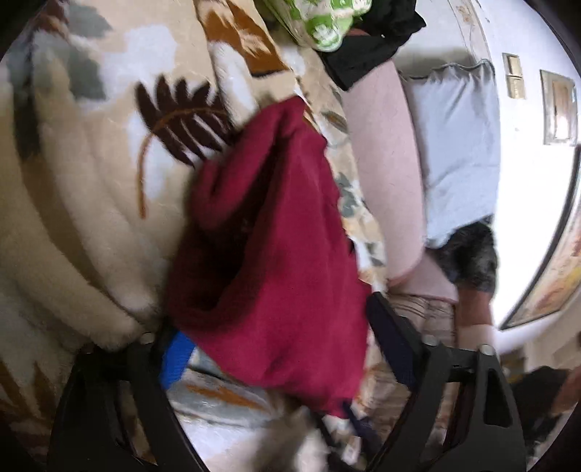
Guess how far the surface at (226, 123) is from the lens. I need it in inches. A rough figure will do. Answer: approximately 6 in
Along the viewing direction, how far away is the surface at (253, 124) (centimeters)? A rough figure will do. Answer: approximately 15 cm
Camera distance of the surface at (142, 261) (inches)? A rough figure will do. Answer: approximately 3 in
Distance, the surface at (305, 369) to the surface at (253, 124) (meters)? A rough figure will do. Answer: approximately 0.19 m
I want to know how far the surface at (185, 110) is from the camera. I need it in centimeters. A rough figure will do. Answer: approximately 11 cm
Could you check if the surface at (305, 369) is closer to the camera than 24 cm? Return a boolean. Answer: true
